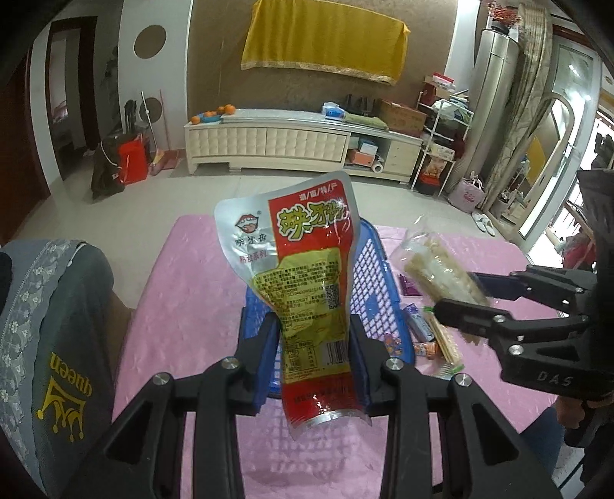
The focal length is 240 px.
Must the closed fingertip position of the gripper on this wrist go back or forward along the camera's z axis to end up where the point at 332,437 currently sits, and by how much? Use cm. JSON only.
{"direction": "forward", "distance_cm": 9.9}

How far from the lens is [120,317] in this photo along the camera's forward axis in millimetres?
499

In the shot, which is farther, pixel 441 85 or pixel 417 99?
pixel 417 99

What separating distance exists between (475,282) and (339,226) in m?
0.109

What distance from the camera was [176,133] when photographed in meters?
1.404

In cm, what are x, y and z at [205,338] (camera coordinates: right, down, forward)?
(-15.2, 11.6, 29.9)

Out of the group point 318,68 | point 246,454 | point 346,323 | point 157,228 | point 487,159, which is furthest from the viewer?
point 487,159

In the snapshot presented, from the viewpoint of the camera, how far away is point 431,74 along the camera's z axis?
1.238 meters

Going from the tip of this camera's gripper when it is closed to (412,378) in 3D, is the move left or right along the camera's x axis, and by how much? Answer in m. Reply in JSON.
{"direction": "right", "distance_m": 0.036}

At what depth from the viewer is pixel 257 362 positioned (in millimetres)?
85

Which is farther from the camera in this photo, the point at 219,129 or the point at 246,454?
the point at 219,129

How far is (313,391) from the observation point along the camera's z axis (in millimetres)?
108

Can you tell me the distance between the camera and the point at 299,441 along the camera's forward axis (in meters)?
0.221

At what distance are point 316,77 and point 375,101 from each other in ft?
1.564

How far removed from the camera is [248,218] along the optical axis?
12.2 cm

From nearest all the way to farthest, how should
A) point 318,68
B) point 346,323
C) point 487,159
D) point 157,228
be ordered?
point 346,323 < point 157,228 < point 318,68 < point 487,159

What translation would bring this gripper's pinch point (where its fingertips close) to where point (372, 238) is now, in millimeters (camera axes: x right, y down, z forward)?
(88, -61, 195)

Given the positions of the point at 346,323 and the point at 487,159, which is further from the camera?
the point at 487,159

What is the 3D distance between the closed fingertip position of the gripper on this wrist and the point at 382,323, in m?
0.162

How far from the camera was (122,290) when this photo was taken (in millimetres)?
744

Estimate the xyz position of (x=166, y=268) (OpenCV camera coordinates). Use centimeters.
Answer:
(-26.2, 2.0, 37.0)

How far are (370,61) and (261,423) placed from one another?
6.123 ft

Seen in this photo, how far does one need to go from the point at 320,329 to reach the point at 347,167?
158.2cm

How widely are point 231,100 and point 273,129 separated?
1.643 ft

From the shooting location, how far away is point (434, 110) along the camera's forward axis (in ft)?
4.000

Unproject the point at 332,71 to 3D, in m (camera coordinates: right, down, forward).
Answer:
(0.144, -1.255, 1.216)

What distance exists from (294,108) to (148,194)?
3.853 ft
